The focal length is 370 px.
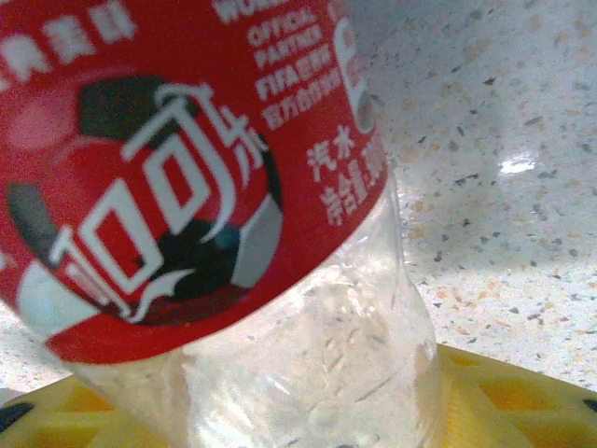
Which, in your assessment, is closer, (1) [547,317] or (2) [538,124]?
(2) [538,124]

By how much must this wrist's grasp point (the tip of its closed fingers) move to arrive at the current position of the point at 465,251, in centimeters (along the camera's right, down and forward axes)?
(4.5, -2.8, 0.9)

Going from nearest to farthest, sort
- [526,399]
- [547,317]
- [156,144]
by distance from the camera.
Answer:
[156,144], [526,399], [547,317]

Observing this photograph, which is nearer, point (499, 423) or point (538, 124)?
point (499, 423)

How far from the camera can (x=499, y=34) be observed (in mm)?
73

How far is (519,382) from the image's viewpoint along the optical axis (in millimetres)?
70

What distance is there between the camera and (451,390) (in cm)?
7.3

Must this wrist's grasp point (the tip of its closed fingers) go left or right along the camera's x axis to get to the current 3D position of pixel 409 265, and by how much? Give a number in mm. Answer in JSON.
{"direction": "right", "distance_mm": 31}

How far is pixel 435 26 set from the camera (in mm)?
75

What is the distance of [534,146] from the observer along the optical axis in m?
0.083

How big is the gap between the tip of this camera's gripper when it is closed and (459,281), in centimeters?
5.1

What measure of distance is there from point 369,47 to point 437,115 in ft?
0.072

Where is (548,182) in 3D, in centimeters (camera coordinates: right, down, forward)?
(6.0, -1.1, 8.7)

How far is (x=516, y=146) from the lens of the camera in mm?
84

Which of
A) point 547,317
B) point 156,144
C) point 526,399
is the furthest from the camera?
point 547,317

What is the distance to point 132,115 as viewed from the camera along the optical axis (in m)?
0.046

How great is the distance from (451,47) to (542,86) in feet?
0.069

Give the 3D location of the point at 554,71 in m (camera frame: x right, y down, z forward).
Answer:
(0.053, -0.032, 0.075)

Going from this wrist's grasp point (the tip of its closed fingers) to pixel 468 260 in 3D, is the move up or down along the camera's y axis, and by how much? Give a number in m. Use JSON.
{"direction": "up", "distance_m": 0.025}

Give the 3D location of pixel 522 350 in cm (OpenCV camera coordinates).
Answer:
(7.1, 3.9, 11.6)

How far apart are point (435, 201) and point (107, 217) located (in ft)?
0.255

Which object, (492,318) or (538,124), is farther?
(492,318)

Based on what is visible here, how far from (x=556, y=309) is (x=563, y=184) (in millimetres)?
41

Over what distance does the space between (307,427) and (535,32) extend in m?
0.087

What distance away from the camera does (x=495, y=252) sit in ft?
0.327

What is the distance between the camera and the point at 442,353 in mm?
83
